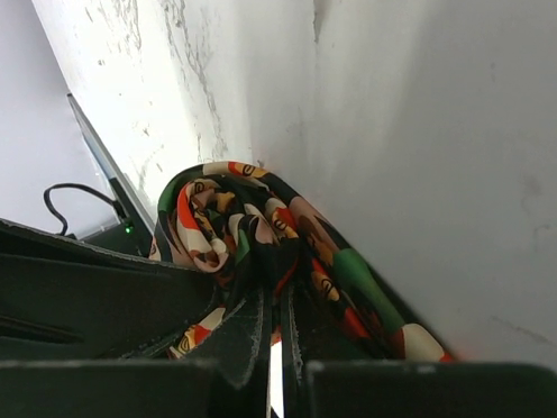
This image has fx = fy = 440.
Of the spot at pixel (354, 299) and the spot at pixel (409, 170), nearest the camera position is the spot at pixel (409, 170).
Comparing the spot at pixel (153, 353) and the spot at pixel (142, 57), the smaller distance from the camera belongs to the spot at pixel (153, 353).
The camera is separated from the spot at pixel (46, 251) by 11.6 cm.
